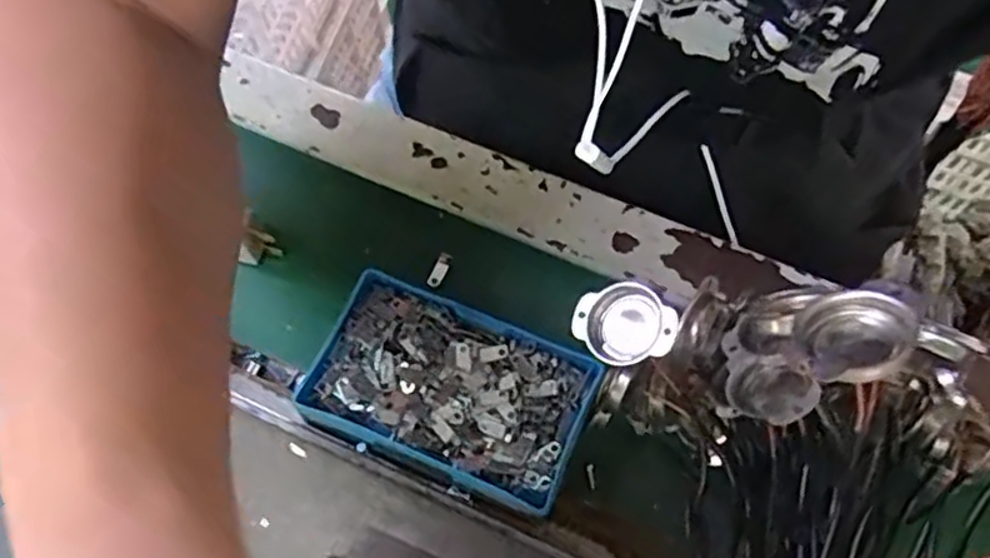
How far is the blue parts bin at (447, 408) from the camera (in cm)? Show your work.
Opposite edges: (325, 343), (575, 446)
True span ≈ 11.7 cm
Span in pixels = √((575 − 325)² + (446 − 343)²) = 270 px
Focal length ≈ 770 px
Distance from the camera = focal length × true span / span in pixels = 770 × 11.7 / 270 = 33.4 cm
